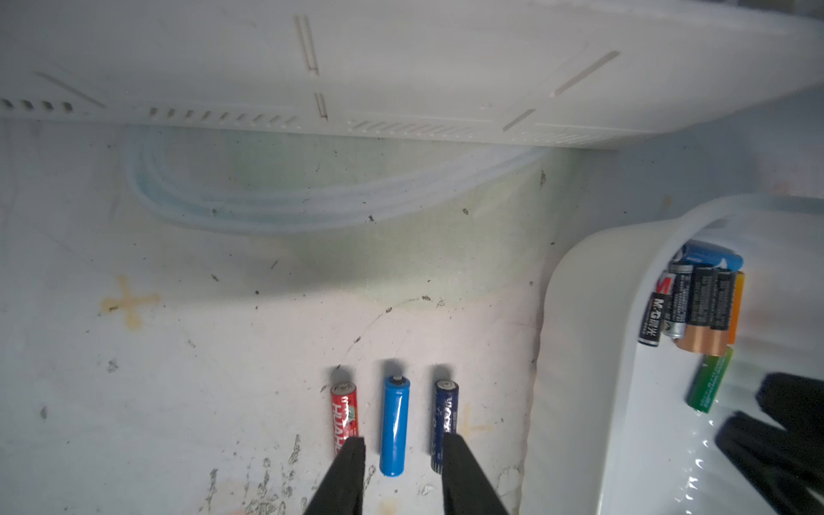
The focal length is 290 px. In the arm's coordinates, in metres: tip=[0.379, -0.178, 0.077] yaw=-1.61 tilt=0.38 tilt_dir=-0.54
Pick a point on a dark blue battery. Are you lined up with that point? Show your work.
Dark blue battery: at (444, 413)
Going straight down, the gripper lands at: (382, 355)
Gap right in the picture: about 0.032 m
Gap up in the picture: about -0.029 m
Picture right, in the arm's axes = (cos(yaw), sin(yaw)) = (cos(-1.61), sin(-1.61)) = (-0.039, -0.999)
Picture up, in the arm's axes = (-sin(yaw), cos(yaw)) = (0.999, -0.039)
Move = gap right * picture right + gap up * picture up = 0.032 * (-0.039, -0.999) + (-0.029) * (0.999, -0.039) = (-0.030, -0.031) m
Target = tip + move = (0.379, -0.178) + (-0.030, -0.031) = (0.349, -0.209) m
Length of the move = sqrt((-0.030)^2 + (-0.031)^2) = 0.043 m
Lined up (within 0.02 m)? 0.043 >= 0.02, so no
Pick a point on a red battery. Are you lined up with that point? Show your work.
Red battery: at (344, 395)
Going straight down, the gripper lands at: (382, 355)
Gap right in the picture: about -0.020 m
Gap up in the picture: about -0.013 m
Picture right, in the arm's axes = (cos(yaw), sin(yaw)) = (cos(-1.61), sin(-1.61)) = (-0.039, -0.999)
Picture up, in the arm's axes = (-sin(yaw), cos(yaw)) = (0.999, -0.039)
Move = gap right * picture right + gap up * picture up = -0.020 * (-0.039, -0.999) + (-0.013) * (0.999, -0.039) = (-0.012, 0.020) m
Target = tip + move = (0.379, -0.178) + (-0.012, 0.020) = (0.367, -0.158) m
Length of the move = sqrt((-0.012)^2 + 0.020^2) = 0.023 m
Lined up (within 0.02 m)? 0.023 >= 0.02, so no
